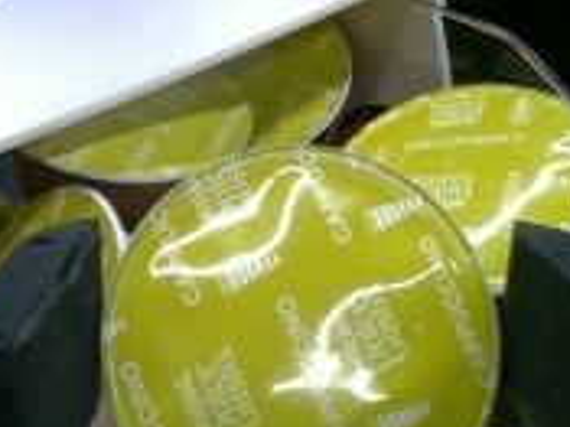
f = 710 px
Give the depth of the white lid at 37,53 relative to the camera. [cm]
13.6 cm
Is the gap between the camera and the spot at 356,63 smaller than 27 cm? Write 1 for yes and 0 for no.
1
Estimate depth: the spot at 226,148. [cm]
13.7 cm
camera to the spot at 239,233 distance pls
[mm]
87 mm
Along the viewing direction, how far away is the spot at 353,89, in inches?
7.3 in
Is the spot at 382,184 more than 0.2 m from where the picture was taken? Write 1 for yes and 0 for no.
0
